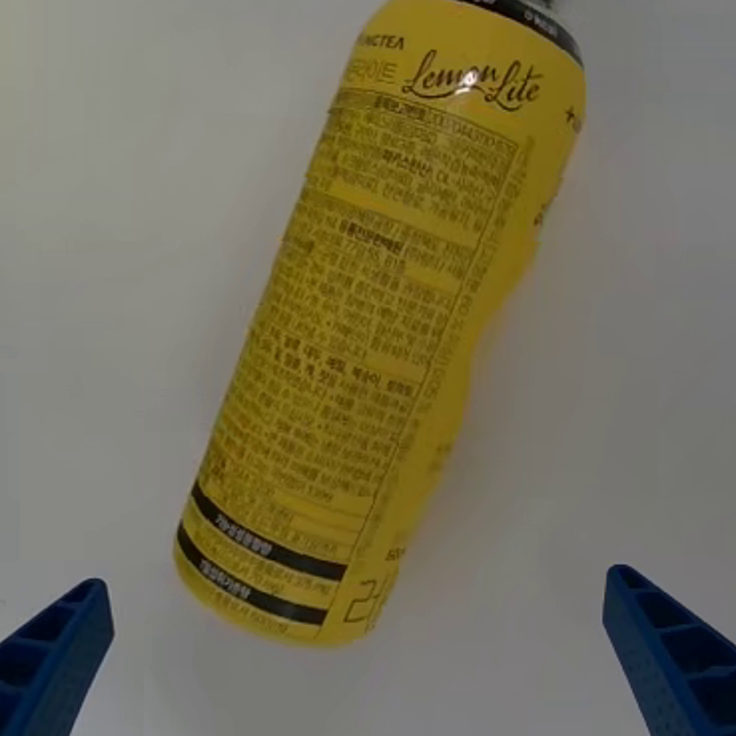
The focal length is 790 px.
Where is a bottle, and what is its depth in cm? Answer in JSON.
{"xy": [441, 154], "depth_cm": 17.8}
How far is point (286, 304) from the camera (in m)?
0.194
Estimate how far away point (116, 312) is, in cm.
28.0
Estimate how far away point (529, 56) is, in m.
0.178
